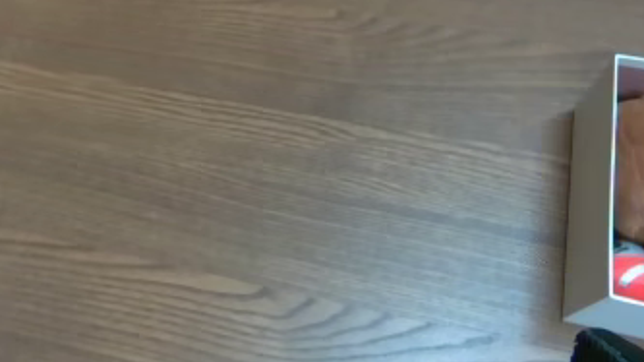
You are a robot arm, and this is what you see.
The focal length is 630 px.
(1) Tell me if the red ball located at column 639, row 279 is further right than the fingers. Return a boolean.
Solution: true
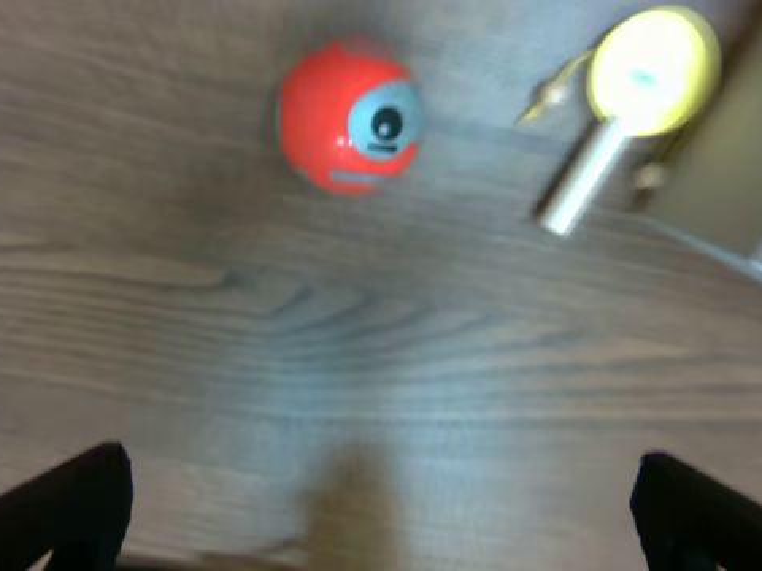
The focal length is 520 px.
(2) Tell me if the red ball located at column 350, row 110 is further right than the fingers. Return a boolean.
Solution: false
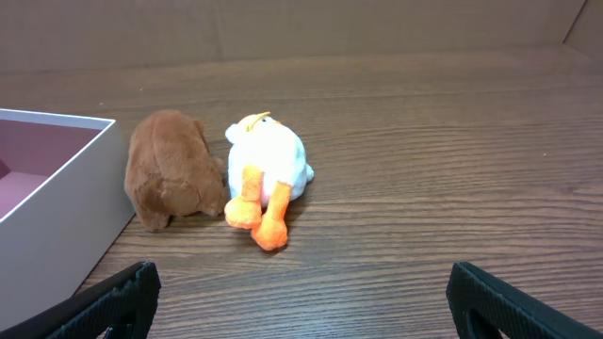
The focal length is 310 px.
(3) Tell me if the duck located at column 270, row 173 is further right than the fingers. Return a boolean.
Solution: false
